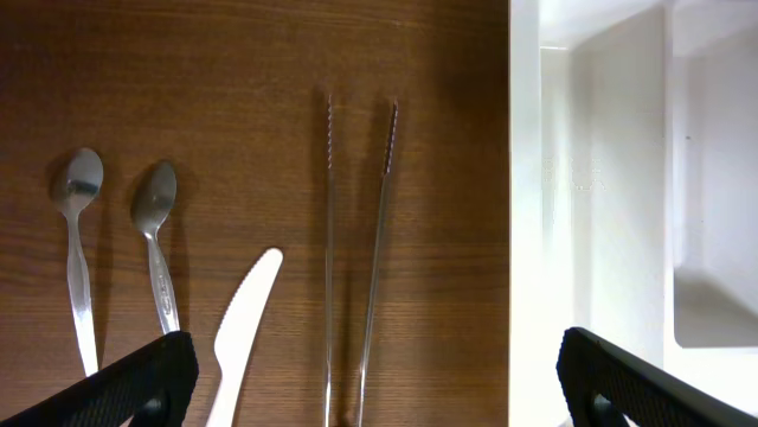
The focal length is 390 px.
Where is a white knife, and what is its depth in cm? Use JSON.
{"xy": [238, 327], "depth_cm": 23.7}
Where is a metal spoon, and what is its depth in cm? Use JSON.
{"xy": [151, 205], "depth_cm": 23.3}
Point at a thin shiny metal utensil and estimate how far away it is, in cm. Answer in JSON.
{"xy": [393, 122], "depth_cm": 24.8}
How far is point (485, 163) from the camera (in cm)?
25.4
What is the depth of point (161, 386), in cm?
8.1
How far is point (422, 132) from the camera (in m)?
0.25
